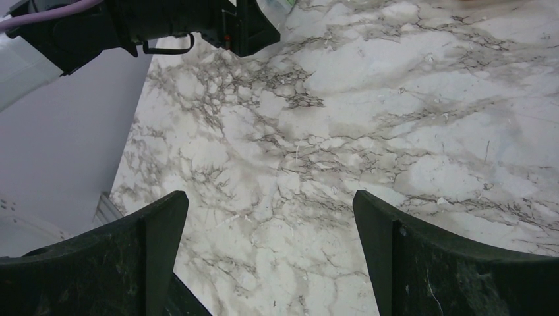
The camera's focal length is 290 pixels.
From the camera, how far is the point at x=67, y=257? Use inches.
2.7 inches

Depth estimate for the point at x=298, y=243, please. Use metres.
0.392 metres

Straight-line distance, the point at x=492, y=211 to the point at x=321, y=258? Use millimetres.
195 millimetres

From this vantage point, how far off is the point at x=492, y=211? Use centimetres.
26.8 centimetres

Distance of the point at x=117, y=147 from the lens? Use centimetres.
78.0 centimetres

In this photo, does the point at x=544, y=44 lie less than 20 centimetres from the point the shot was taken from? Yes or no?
No

